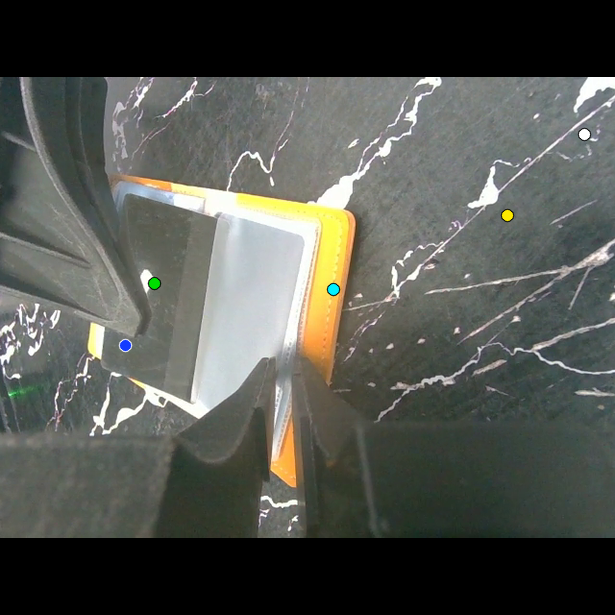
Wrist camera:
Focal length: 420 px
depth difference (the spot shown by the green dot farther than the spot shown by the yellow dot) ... 80 millimetres
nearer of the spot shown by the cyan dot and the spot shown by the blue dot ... the spot shown by the cyan dot
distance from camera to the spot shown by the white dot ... 102 millimetres
